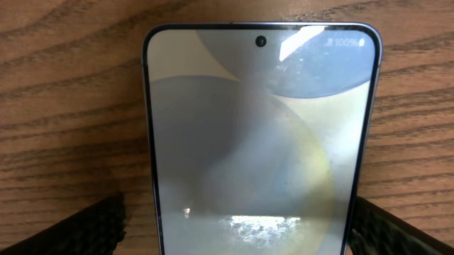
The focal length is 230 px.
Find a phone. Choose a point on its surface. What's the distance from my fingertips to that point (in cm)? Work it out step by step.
Where the fingertips would meet: at (225, 209), depth: about 9.5 cm
Phone: at (260, 87), depth: about 7.5 cm
Ahead = object depth - fingertip depth = 7.5 - 9.5 = -2.0 cm
Right of the fingertips: about 1.2 cm
Down from the fingertips: about -4.7 cm
Total distance = sqrt(ahead^2 + right^2 + down^2) = sqrt((-2.0)^2 + 1.2^2 + (-4.7)^2) = 5.2 cm
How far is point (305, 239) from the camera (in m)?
0.09
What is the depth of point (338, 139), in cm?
7.9
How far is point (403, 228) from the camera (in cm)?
6.8
